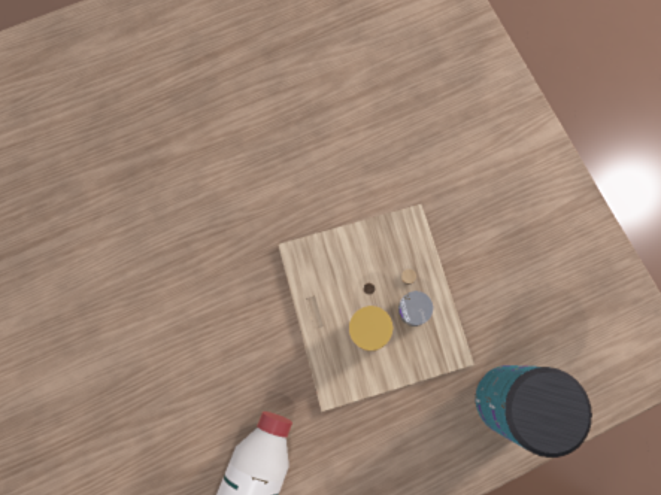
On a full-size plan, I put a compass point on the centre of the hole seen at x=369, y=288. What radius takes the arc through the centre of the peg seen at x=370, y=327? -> 0.043 m
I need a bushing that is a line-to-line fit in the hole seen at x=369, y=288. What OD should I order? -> 0.012 m
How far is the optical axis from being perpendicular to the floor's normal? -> 76°
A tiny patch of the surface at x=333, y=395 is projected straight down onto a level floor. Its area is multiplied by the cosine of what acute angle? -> 0°
